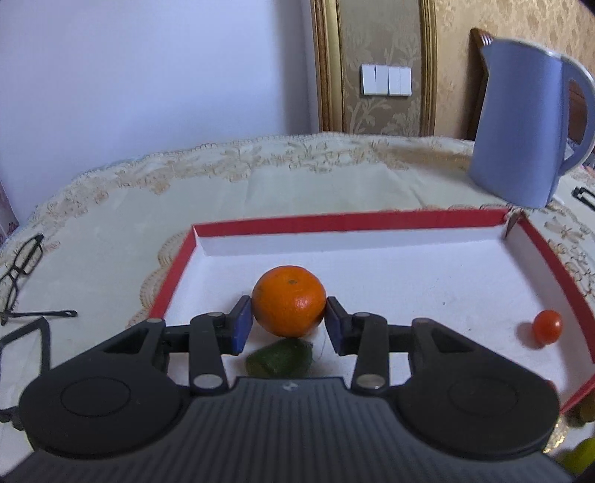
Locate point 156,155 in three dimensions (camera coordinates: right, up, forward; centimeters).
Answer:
(-28.1, 16.7, 51.7)

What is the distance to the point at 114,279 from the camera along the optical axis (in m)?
0.227

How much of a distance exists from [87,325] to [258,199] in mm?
231

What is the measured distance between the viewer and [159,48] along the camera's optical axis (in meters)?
0.584

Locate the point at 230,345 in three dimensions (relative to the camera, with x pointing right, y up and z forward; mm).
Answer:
(-23, -43, 99)

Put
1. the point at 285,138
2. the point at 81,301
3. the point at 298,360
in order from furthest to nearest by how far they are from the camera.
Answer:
the point at 285,138 → the point at 81,301 → the point at 298,360

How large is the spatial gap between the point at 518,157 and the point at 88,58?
102.2cm

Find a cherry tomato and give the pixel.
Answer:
(547, 326)

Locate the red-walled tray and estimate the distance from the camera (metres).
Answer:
(346, 223), 0.225 metres

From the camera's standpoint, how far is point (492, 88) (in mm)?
262

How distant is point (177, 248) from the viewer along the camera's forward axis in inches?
10.29

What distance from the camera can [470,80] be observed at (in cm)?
74.3

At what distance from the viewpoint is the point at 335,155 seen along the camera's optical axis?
426 millimetres

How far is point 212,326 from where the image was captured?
0.301 feet

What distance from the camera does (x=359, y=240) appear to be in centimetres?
22.9

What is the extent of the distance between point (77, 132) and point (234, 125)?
0.519m

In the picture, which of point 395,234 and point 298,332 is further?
point 395,234

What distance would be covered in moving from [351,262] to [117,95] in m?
0.811

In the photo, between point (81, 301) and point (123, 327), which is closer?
point (123, 327)
